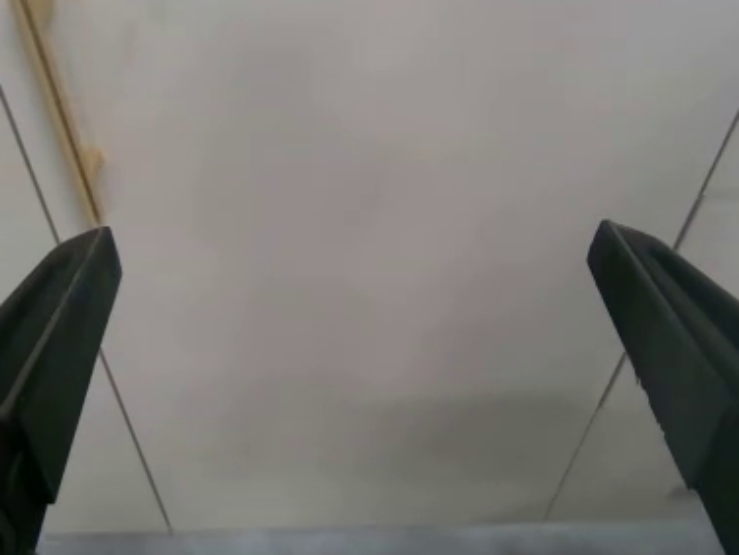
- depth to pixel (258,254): 0.374 meters.
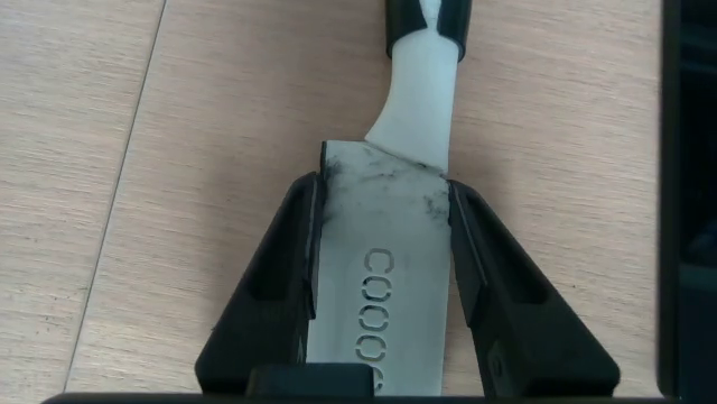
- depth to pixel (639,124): 0.145 meters.
